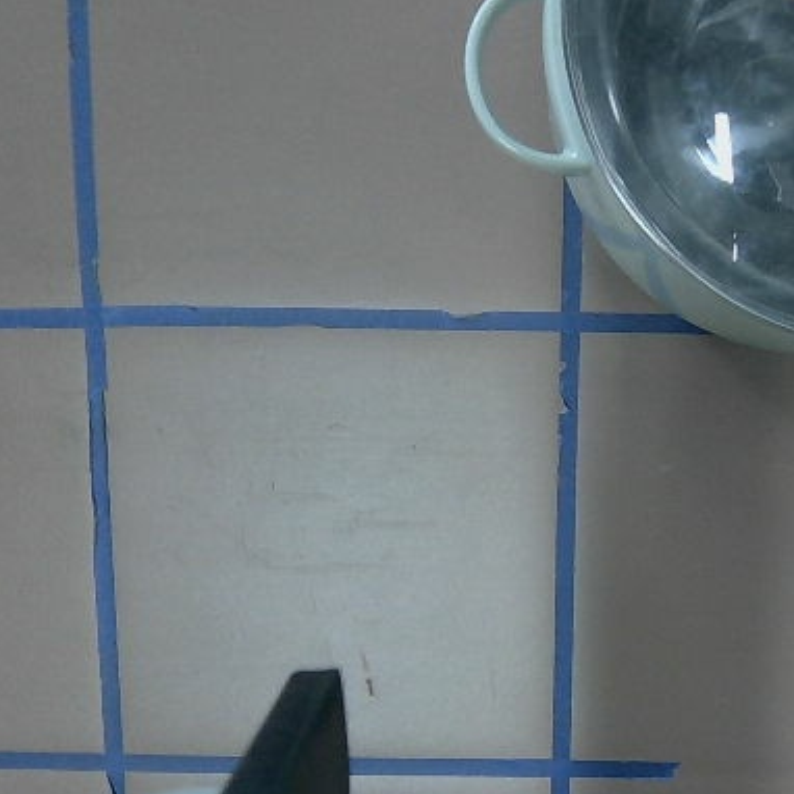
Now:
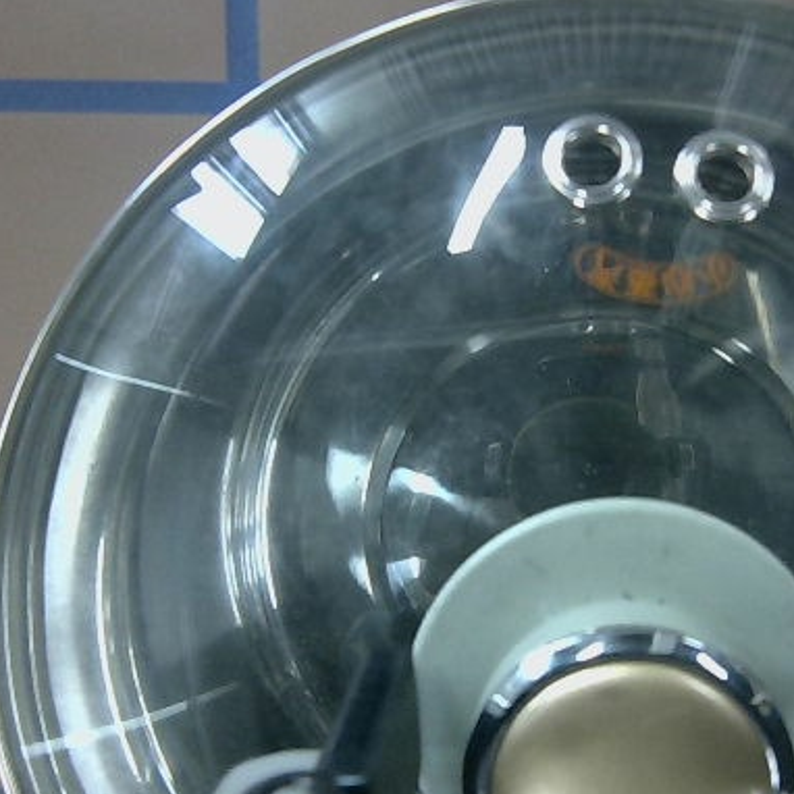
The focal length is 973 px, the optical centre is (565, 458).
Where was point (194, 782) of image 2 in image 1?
[654, 112]
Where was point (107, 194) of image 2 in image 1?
out of view
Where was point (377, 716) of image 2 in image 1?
on the gripper
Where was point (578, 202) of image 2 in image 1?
out of view
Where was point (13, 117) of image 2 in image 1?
out of view
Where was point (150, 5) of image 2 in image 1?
out of view
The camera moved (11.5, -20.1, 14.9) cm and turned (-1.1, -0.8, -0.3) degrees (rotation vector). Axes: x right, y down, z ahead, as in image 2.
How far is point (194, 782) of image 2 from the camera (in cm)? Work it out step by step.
In image 1: (654, 112)
Lens distortion: small
Without the rotation = (654, 112) rotated by (1.1, 0.8, 0.3) degrees = (670, 91)
Shift in y = 91 − 782 = -691 px
Pixels from centre = 91 − 458 = -367 px
Depth = (focal length × move down − pixels from centre × move ahead) / shift = (973 × (-20.1) − (-367) × 14.9) / (-691) = (-19557.3 − (-5468.3)) / (-691) = -14089 / (-691) = 20.4 cm
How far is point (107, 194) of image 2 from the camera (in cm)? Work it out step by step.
In image 1: out of view, so can't triangulate
Depth ≈ 30.5 cm
